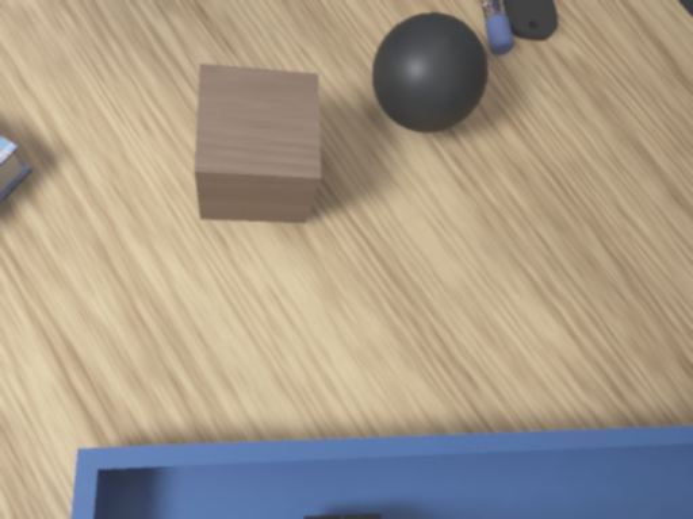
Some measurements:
Looking through the camera, the block near <256, 143> is about 0.169 meters away.
Of the ball near <429, 72> and point <322, 22>, the more distant from the viewpoint is point <322, 22>.
Along the optical axis, point <85, 70> is offset behind point <425, 512> by 0.028 meters.
The distance from the camera to point <283, 161> comes out to 0.168 meters.
The distance from the camera to point <515, 460> is 0.186 meters.
Measured from the camera, point <559, 275> is 0.214 meters away.
Seen from the camera, point <206, 27> lies at a depth of 0.219 meters.
